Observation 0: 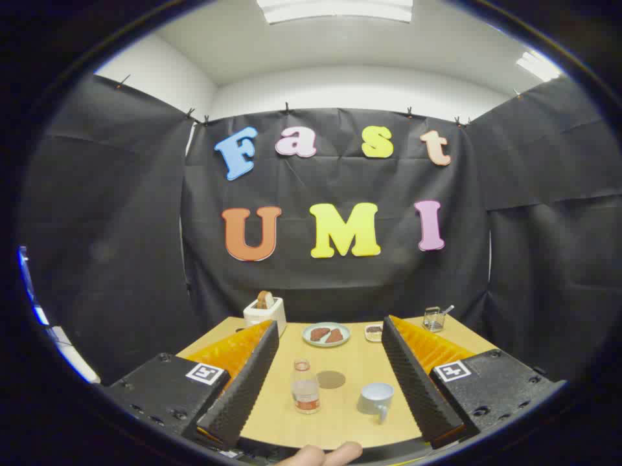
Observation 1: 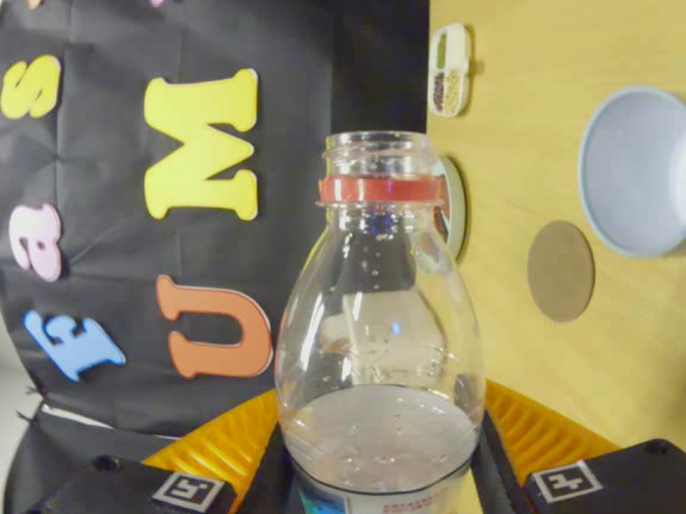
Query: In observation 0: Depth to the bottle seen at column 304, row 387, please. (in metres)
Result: Approximately 0.301 m
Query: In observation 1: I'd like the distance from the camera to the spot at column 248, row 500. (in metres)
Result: Approximately 0.074 m
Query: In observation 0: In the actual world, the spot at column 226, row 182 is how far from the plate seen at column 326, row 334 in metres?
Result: Approximately 1.026 m
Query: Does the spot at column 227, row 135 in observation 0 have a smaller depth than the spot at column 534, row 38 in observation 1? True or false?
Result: False
